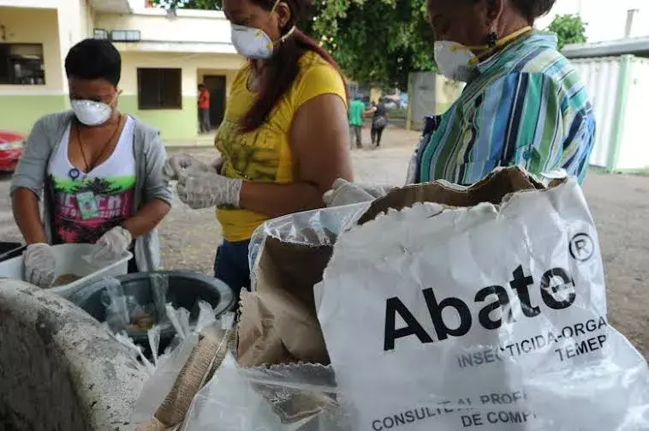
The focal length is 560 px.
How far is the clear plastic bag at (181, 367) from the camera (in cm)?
71.0
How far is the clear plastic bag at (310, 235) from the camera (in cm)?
70.6
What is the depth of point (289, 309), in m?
0.659
